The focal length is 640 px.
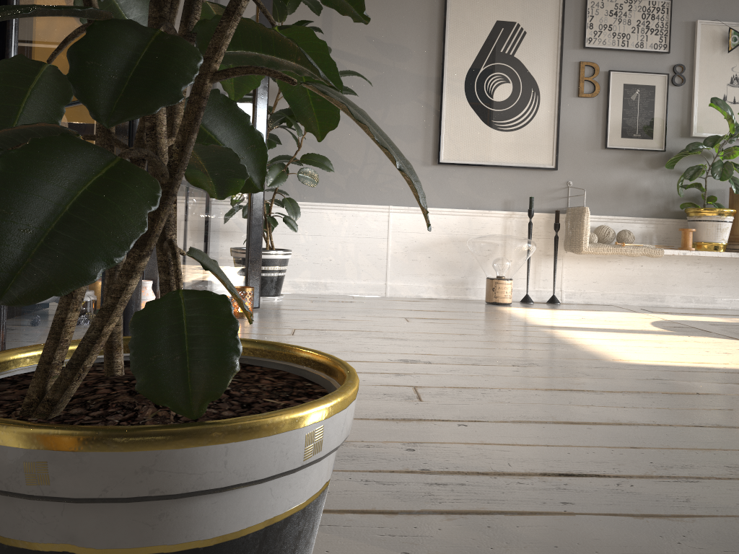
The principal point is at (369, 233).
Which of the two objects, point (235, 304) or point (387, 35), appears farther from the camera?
point (387, 35)

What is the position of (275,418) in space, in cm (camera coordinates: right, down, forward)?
(-7, 13, 45)

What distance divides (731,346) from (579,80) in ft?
7.15

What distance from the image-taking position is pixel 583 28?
4.30 meters

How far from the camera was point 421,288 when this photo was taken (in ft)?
13.9

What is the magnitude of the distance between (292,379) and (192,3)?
38cm

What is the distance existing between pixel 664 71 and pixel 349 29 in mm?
2150

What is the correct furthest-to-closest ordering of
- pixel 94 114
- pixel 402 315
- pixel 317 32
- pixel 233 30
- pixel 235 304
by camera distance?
pixel 317 32 → pixel 402 315 → pixel 235 304 → pixel 233 30 → pixel 94 114

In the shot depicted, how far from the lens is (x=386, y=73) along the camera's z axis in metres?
4.22

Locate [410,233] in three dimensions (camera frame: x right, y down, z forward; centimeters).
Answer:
(28, 0, 423)

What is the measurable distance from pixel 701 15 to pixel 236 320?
481cm

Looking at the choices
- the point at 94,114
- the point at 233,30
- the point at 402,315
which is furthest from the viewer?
the point at 402,315

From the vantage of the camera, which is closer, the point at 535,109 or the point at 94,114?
the point at 94,114

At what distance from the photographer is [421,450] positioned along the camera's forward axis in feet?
4.11

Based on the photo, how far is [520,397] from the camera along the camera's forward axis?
1709 millimetres

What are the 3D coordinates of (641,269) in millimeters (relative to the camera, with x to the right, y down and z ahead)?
(1849, 245, 4335)

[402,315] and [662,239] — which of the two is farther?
[662,239]

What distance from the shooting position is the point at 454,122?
4.22m

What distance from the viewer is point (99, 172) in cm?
41

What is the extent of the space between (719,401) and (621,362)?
0.51 metres

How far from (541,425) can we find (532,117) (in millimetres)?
3132

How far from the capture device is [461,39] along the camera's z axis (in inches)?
166

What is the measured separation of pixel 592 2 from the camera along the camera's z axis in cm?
428
